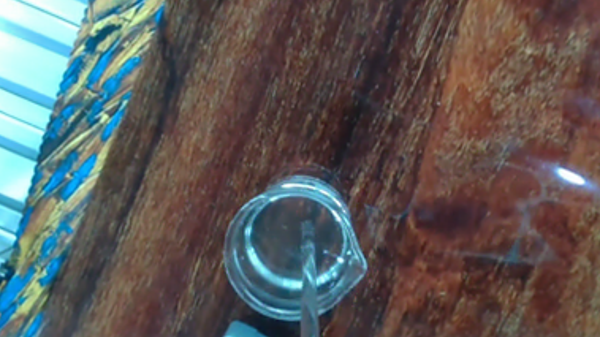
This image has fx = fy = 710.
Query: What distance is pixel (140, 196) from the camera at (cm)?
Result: Estimated at 52.8 cm.
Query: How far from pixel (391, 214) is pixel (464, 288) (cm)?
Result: ~7.7 cm
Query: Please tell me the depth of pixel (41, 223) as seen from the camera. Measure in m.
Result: Looks like 0.522 m.
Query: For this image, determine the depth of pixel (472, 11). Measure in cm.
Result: It's roughly 50.6 cm from the lens.
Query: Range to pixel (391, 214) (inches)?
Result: Somewhere near 20.5 in.
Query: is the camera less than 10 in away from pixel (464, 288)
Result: Nope.
